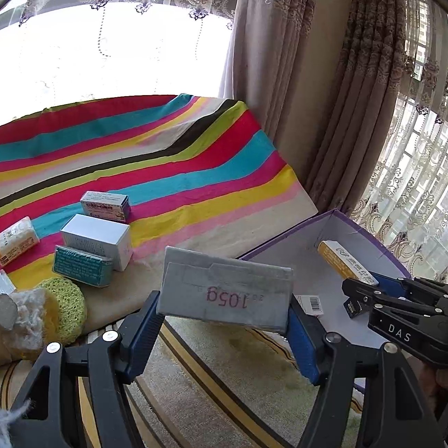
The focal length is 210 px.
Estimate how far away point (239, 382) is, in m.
0.12
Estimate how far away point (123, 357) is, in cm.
6.5
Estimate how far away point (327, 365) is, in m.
0.06
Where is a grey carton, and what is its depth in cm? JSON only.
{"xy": [225, 289], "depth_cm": 9.8}
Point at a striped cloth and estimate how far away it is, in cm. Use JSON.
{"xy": [163, 152], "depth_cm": 50.6}
